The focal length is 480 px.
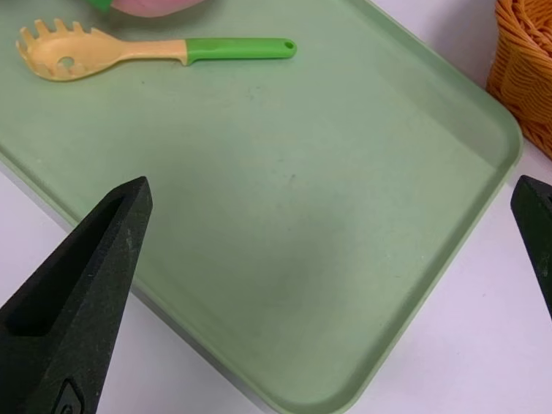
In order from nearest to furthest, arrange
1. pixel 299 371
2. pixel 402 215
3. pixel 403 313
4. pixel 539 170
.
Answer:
pixel 299 371 < pixel 403 313 < pixel 402 215 < pixel 539 170

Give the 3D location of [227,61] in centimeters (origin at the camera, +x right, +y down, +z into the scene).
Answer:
(-3.3, -10.0, 32.9)

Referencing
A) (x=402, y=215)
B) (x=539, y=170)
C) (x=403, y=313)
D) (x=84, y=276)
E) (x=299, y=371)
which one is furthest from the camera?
(x=539, y=170)

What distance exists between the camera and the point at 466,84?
0.35m

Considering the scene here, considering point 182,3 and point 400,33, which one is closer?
point 182,3

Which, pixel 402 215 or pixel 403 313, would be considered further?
pixel 402 215

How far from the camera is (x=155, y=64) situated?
31.7 cm

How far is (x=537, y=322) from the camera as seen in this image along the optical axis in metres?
0.29

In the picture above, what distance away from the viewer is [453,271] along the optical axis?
30.0 centimetres

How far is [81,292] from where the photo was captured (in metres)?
0.08

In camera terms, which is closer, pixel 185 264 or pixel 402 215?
pixel 185 264

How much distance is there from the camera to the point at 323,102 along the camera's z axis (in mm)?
330

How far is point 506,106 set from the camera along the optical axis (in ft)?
1.13

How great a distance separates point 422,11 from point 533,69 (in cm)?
13.7

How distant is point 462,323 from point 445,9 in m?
0.26

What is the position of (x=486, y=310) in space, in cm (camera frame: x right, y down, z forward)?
(13.2, 6.5, 29.3)

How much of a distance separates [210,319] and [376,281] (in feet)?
0.33

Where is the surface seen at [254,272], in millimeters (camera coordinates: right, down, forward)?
(-12, 38, 275)

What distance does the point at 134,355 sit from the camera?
0.25 m

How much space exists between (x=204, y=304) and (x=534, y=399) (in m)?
0.20

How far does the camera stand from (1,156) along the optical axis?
269 millimetres

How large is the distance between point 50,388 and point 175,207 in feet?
0.72
